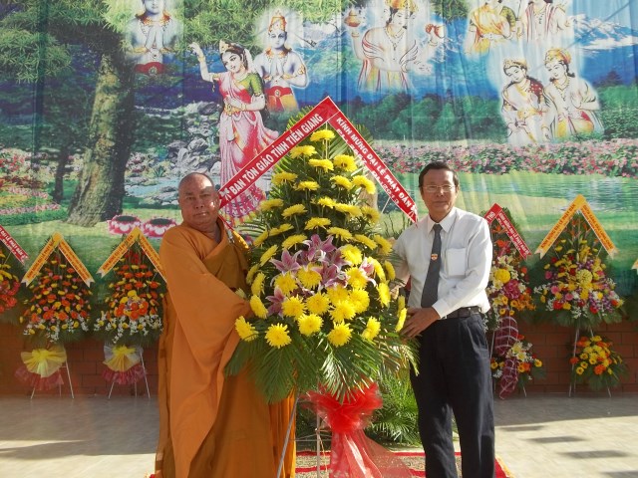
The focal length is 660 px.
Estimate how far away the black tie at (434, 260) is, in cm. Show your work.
Opposite edges: (439, 224), (428, 307)
True size: about 34.4 cm
Apparent size = sqrt((439 - 428)^2 + (307 - 224)^2) = 84 px
Depth = focal length * true size / apparent size = 660 * 34.4 / 84 = 270.3 cm
